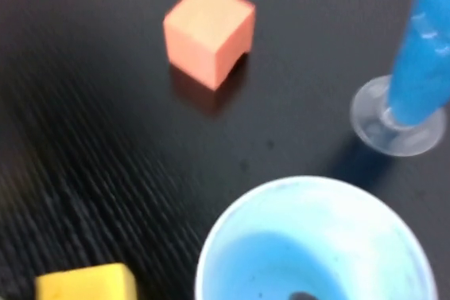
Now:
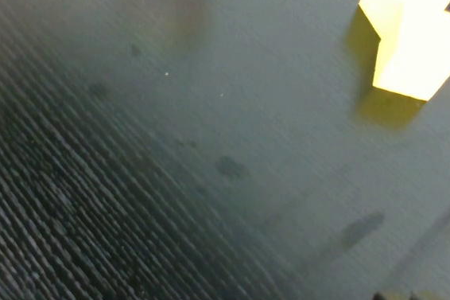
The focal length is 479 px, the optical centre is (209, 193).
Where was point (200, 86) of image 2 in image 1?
out of view
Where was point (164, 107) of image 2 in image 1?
out of view
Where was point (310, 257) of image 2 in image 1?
out of view
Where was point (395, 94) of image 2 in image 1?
out of view
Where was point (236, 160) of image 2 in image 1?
out of view
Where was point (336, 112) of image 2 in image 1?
out of view
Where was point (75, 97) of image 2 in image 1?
out of view
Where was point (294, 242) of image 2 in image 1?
out of view
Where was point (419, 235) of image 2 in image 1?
out of view
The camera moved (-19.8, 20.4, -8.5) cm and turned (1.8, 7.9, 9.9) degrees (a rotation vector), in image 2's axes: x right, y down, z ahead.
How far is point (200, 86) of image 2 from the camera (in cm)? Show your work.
Match in image 1: out of view, so can't triangulate
Depth ≈ 27.9 cm
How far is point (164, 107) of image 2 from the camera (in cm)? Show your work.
Match in image 1: out of view, so can't triangulate
Depth ≈ 26.8 cm
